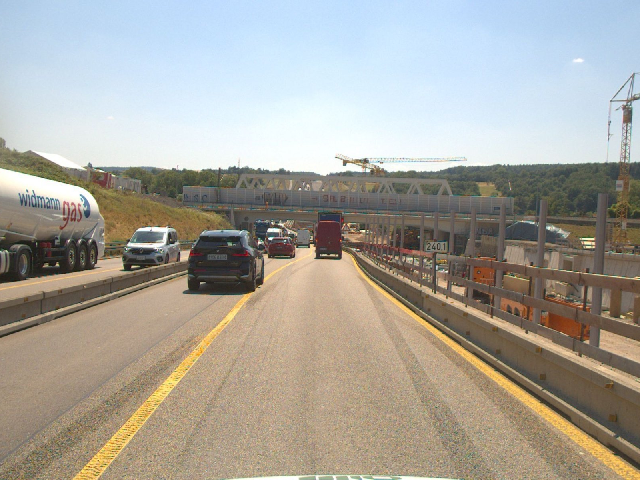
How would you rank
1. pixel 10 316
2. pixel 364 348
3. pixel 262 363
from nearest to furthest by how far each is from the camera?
pixel 262 363, pixel 364 348, pixel 10 316

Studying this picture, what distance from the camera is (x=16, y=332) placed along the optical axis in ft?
32.0

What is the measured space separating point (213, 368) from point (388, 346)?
2.75 m

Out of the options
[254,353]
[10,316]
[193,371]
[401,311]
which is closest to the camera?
[193,371]

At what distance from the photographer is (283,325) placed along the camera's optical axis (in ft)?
36.2

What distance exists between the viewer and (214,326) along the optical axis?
10.7 m

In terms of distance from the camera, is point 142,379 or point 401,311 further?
point 401,311

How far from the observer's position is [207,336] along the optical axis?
31.8 feet

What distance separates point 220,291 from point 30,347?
26.2 feet

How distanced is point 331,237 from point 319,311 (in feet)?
111

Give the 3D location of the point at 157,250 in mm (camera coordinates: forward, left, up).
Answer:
(27343, 6894, -434)

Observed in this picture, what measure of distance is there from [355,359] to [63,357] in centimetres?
365

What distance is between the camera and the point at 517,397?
6.36 metres

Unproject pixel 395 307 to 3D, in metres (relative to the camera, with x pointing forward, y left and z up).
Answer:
(14.52, -1.70, -1.43)

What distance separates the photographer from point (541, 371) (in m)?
6.79

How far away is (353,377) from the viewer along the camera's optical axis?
7004 millimetres

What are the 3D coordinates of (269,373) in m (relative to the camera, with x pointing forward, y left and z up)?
(7.21, 0.57, -1.42)

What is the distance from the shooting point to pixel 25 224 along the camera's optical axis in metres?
21.0

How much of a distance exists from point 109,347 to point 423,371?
13.9 feet

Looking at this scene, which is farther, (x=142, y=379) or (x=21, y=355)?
(x=21, y=355)

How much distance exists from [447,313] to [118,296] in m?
7.97

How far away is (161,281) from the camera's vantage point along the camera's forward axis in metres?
20.1

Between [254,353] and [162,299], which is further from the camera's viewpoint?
[162,299]
